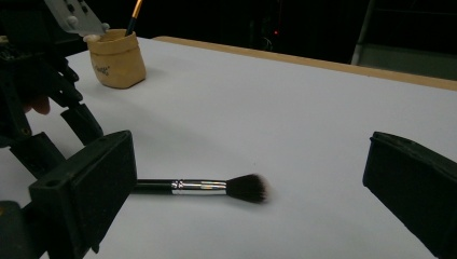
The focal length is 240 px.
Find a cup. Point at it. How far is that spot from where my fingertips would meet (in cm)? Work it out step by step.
Where the fingertips would meet: pixel (246, 143), depth ~ 11.2 cm
Cup: pixel (116, 58), depth ~ 35.2 cm
Forward = object depth - fingertip depth = 35.2 - 11.2 = 24.0 cm
Right of the fingertips ~ -17.6 cm
Down from the fingertips ~ -11.3 cm
Straight-line distance = sqrt(forward**2 + right**2 + down**2) = sqrt(24.0**2 + (-17.6)**2 + (-11.3)**2) = 31.8 cm
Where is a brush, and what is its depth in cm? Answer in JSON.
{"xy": [205, 188], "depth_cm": 19.1}
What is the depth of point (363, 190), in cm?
19.1
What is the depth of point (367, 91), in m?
0.326
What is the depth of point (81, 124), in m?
0.227
